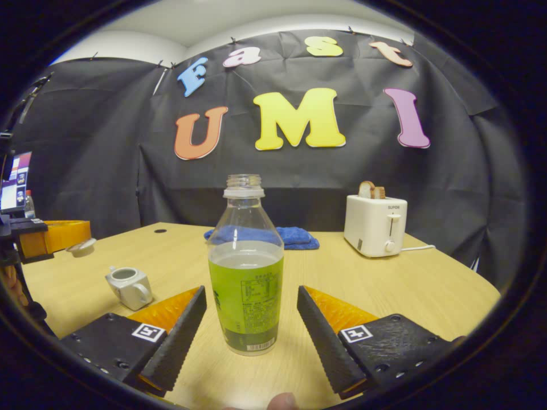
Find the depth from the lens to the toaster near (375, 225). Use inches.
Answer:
16.0 inches
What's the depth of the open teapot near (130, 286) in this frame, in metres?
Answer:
0.167 metres
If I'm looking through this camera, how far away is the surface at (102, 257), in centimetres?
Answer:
32.0 centimetres
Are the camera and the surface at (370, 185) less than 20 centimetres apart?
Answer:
No
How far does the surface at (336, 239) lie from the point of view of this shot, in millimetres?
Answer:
613 millimetres
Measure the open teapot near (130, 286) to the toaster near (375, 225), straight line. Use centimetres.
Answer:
51.5 centimetres
